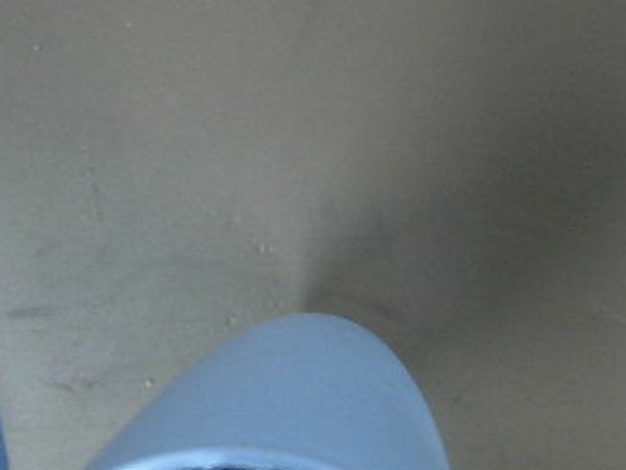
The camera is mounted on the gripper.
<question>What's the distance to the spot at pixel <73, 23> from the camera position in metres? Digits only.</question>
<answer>0.235</answer>
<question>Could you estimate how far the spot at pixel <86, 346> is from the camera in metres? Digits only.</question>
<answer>0.256</answer>
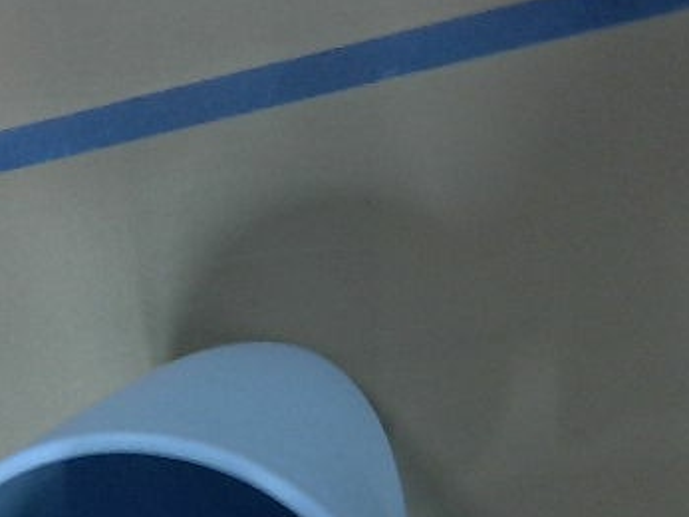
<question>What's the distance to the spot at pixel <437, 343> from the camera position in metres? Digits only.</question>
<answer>0.236</answer>
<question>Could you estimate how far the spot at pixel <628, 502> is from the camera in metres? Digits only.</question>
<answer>0.237</answer>
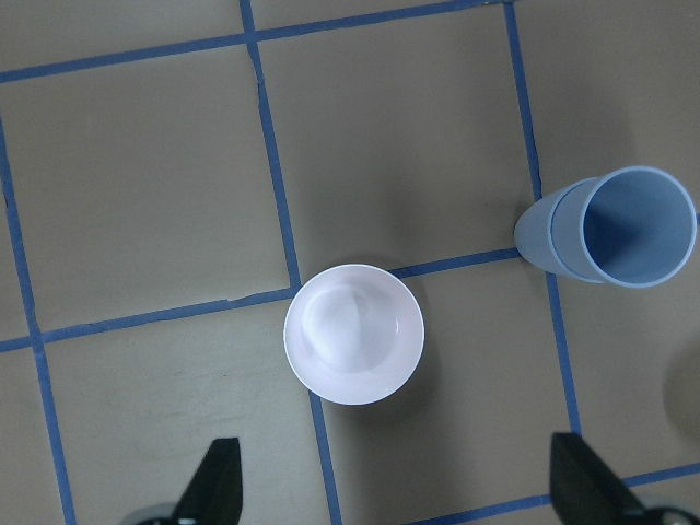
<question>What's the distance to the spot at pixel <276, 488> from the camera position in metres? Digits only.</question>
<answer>0.480</answer>
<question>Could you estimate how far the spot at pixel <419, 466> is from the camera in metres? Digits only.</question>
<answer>0.489</answer>
